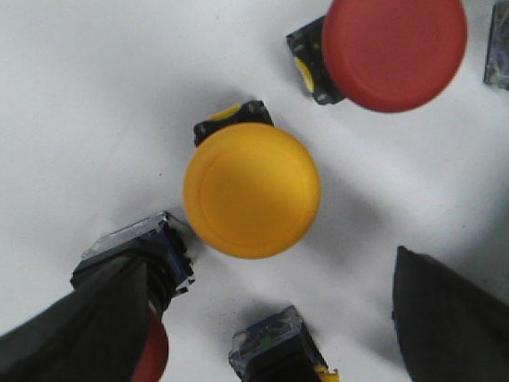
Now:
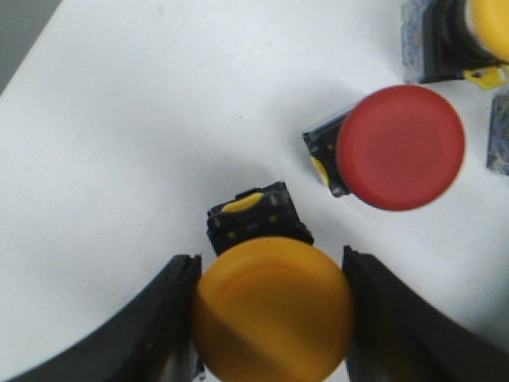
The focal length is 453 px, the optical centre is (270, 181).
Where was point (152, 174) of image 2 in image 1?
[118, 82]
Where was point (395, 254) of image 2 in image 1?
[382, 176]
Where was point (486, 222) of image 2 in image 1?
[480, 142]
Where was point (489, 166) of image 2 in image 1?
[486, 82]
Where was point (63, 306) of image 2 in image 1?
[27, 225]
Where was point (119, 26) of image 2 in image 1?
out of view
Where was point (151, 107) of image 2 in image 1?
[115, 4]
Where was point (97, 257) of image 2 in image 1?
[61, 173]
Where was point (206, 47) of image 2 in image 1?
out of view
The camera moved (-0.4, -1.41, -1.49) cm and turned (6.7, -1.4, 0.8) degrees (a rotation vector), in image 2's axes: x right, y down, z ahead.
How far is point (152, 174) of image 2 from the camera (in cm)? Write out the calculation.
Same point in image 1: (118, 82)
Lens distortion: small
Without the rotation = (118, 82) rotated by (-6.7, 1.4, -0.8) degrees = (132, 139)
Disparity in y = 139 - 174 = -35 px
Pixels from centre = 139 - 181 = -42 px
Depth = (focal length * move down - pixels from centre * move ahead) / disparity = (453 * (-1.41) - (-42) * (-1.49)) / (-35) = (-638.73 - 62.58) / (-35) = -701.31 / (-35) = 20.0 cm
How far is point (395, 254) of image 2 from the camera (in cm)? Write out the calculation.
Same point in image 1: (382, 176)
Lens distortion: small
Without the rotation = (382, 176) rotated by (-6.7, 1.4, -0.8) degrees = (395, 228)
Disparity in y = 228 - 254 = -26 px
Pixels from centre = 228 - 181 = 47 px
Depth = (focal length * move down - pixels from centre * move ahead) / disparity = (453 * (-1.41) - 47 * (-1.49)) / (-26) = (-638.73 - (-70.03)) / (-26) = -568.7 / (-26) = 21.9 cm
